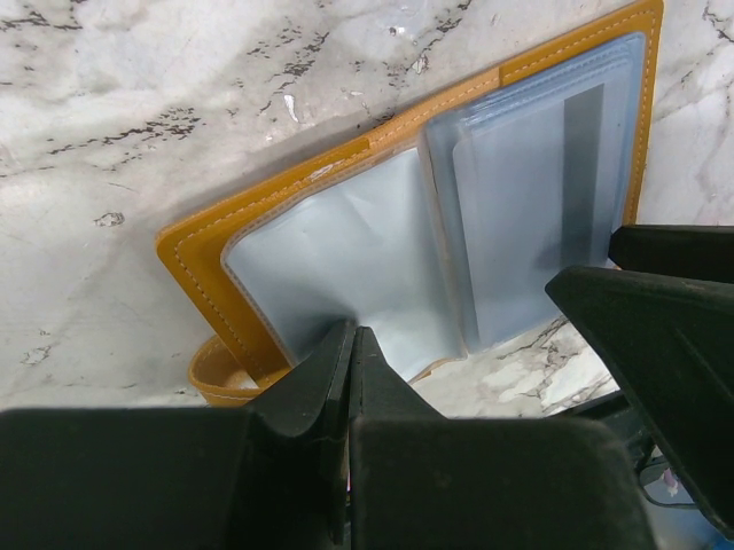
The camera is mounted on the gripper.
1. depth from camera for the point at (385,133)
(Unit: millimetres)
Around 117 millimetres
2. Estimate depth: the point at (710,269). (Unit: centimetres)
Around 15.0 centimetres
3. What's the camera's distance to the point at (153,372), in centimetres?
Around 13.4 centimetres
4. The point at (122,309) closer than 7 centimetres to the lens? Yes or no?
No
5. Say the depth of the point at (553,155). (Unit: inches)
Around 5.4 inches
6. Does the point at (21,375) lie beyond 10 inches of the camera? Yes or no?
No
